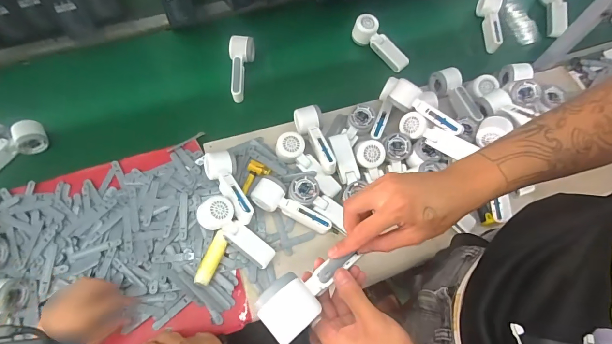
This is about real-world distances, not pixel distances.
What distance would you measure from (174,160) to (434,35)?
768 mm

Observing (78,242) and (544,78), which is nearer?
(78,242)

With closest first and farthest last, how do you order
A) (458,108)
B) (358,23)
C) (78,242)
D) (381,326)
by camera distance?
(381,326) → (78,242) → (458,108) → (358,23)

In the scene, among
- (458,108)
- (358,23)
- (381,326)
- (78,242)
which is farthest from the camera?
(358,23)

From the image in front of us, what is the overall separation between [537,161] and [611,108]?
8.8cm

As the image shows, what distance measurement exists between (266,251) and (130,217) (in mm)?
281

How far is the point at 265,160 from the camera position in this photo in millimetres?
721

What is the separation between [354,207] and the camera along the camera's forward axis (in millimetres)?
380

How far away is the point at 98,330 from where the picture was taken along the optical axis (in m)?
0.543

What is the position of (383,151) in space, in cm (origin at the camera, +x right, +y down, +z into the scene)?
(15.7, -4.1, 69.7)

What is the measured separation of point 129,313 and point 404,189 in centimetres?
53.9

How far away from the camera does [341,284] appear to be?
0.367 m

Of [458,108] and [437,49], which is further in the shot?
[437,49]

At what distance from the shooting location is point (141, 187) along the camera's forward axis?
0.683m

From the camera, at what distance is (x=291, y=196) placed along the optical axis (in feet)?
2.169

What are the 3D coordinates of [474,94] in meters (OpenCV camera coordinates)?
(0.382, -0.175, 0.786)

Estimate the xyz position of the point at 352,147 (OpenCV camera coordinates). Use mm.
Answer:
(98, -52, 721)

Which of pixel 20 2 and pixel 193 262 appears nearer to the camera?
pixel 193 262

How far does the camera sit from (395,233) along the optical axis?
37.3cm

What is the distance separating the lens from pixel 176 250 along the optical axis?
64.6 centimetres

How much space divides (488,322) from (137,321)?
1.865ft

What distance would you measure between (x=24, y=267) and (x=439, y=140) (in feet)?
2.732

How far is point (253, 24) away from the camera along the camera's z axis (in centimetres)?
89.8
